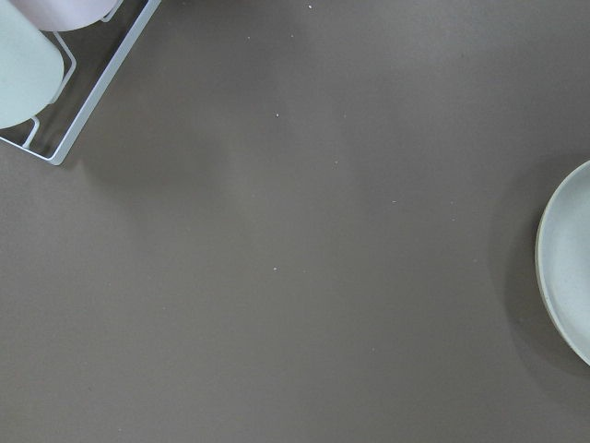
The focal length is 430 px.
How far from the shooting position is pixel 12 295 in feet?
1.109

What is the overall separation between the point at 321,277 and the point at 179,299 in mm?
117

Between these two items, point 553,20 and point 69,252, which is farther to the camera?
point 553,20

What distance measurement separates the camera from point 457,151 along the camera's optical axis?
38.4cm

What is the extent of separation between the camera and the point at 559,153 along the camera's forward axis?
1.280ft

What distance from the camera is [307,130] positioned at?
378 millimetres

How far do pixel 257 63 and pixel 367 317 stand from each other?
0.243m

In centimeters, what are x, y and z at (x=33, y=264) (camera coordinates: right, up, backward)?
(-21.0, -3.2, -34.3)

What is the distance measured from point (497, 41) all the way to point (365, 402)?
0.349 metres

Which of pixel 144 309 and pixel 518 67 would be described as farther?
pixel 518 67

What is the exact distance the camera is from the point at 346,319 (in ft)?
1.155

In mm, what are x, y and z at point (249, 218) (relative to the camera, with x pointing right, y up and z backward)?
(-39, 5, -361)

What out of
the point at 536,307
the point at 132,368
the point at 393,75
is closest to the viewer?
the point at 132,368

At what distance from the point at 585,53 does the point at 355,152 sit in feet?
0.823

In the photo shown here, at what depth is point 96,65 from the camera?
0.370 m

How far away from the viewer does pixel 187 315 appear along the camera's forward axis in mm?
344

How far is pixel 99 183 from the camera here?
35.8 cm

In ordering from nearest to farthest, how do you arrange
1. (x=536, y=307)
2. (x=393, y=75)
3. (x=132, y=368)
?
(x=132, y=368) < (x=536, y=307) < (x=393, y=75)

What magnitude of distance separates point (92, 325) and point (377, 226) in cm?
24.5

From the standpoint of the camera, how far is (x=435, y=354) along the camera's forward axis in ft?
1.154

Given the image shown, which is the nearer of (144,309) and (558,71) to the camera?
(144,309)

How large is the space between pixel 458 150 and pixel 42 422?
406mm

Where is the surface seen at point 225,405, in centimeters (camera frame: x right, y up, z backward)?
(-5.5, -14.2, -33.4)
